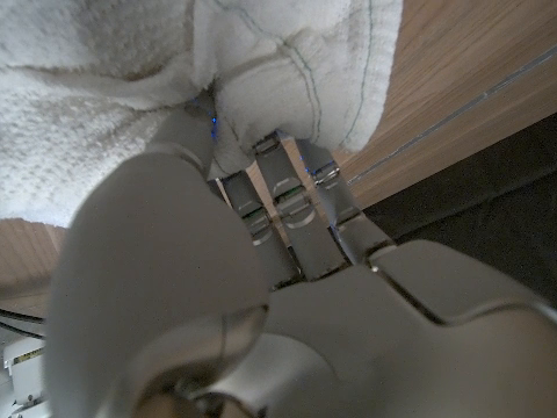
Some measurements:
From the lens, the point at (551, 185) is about 45 cm away.
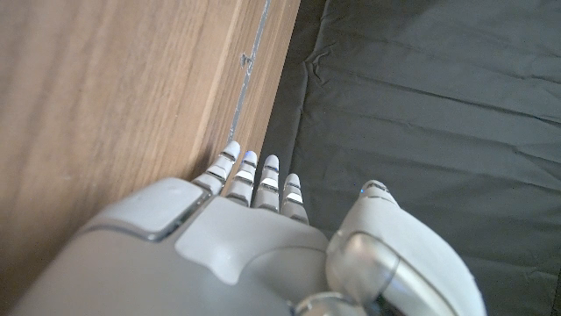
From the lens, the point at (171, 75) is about 12 cm away.
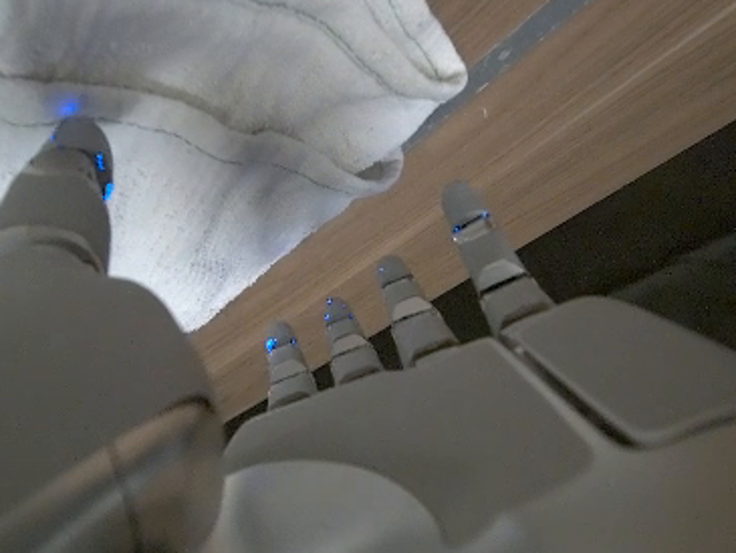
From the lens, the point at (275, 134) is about 19 cm away.
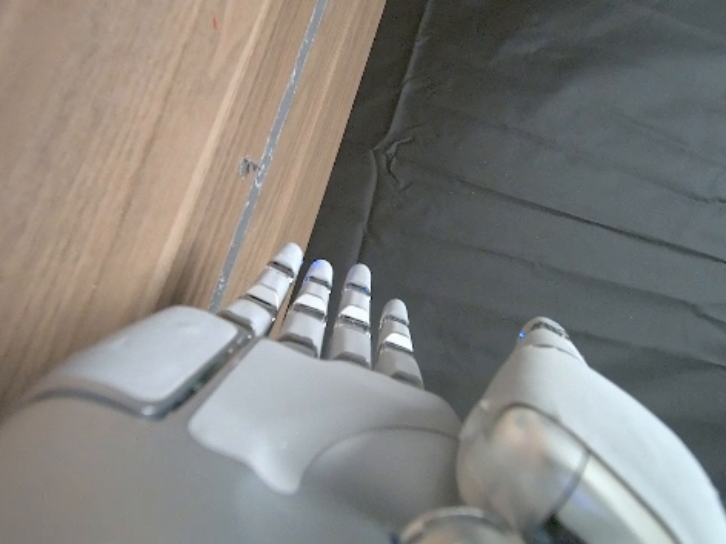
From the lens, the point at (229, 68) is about 19 cm away.
